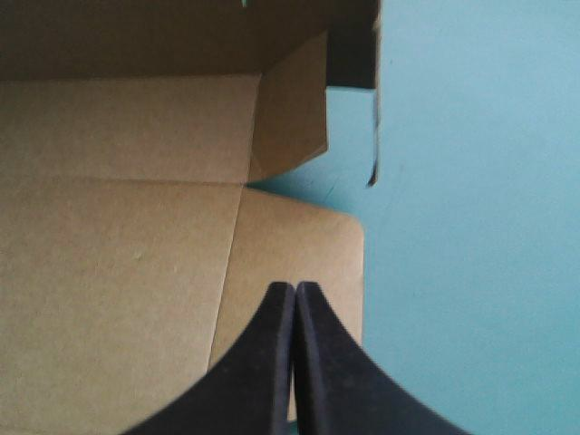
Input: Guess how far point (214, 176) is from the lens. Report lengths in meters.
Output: Roughly 0.351 m from the viewpoint.
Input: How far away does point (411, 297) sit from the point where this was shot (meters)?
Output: Approximately 0.355 m.
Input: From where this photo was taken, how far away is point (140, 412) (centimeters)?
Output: Roughly 26.5 cm from the viewpoint.
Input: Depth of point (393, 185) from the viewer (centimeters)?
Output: Close to 41.4 cm.
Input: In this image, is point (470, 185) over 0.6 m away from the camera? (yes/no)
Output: No
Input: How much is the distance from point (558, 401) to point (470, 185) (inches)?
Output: 7.3 in
